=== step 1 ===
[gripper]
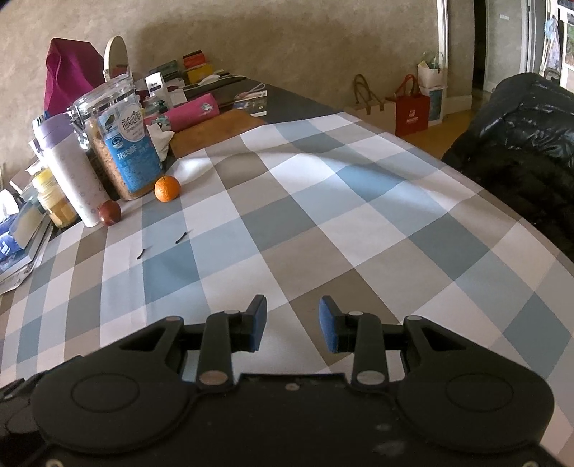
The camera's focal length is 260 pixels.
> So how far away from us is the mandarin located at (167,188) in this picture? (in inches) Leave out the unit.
13.2
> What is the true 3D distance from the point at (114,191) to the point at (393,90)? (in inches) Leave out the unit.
79.4
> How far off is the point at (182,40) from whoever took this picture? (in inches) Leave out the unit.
40.5
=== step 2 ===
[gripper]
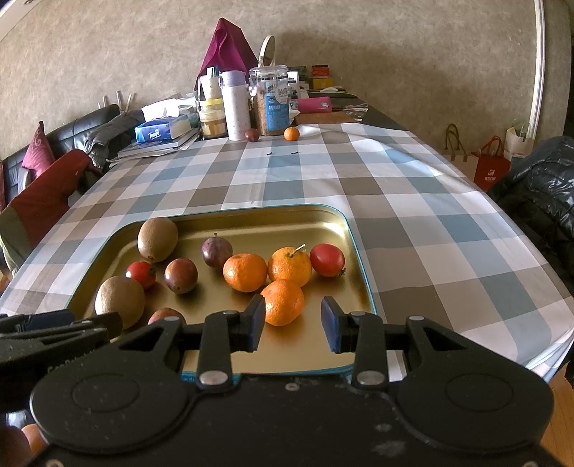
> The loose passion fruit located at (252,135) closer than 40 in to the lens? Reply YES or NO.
YES
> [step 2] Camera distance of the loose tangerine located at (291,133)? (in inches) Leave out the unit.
24.6
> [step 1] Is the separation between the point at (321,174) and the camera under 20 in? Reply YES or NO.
YES
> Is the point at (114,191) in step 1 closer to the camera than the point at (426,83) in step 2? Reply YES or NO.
YES
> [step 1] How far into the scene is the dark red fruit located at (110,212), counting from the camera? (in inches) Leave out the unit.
12.6
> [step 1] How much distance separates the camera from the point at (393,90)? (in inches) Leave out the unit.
68.4
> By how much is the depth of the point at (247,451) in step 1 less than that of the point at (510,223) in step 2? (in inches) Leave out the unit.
11.3
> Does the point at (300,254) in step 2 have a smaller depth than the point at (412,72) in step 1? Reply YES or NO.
YES
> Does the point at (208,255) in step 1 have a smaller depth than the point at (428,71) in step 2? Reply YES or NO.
YES
